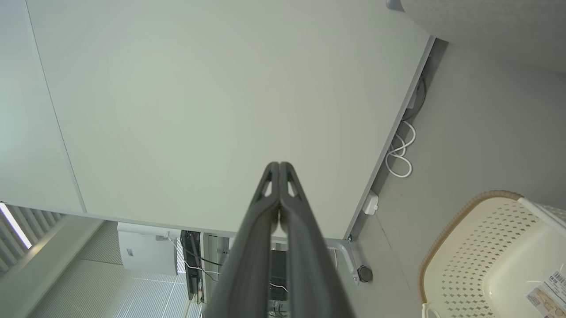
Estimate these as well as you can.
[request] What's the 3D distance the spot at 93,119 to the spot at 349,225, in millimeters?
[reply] 1064
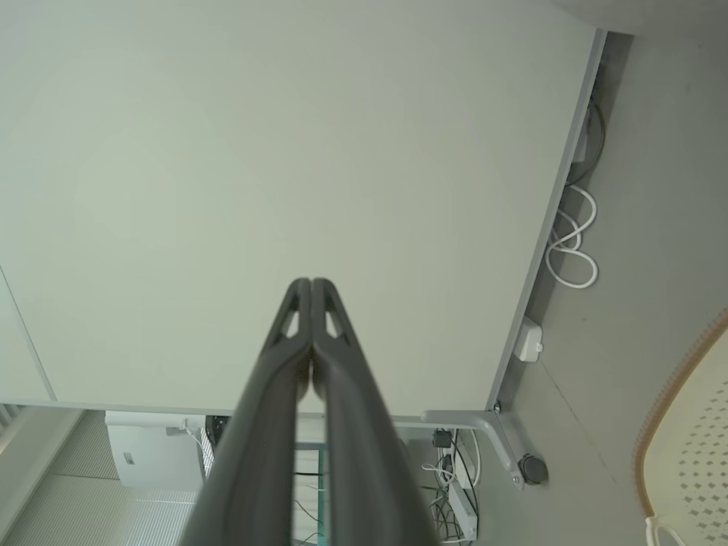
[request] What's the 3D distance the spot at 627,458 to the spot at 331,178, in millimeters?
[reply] 696
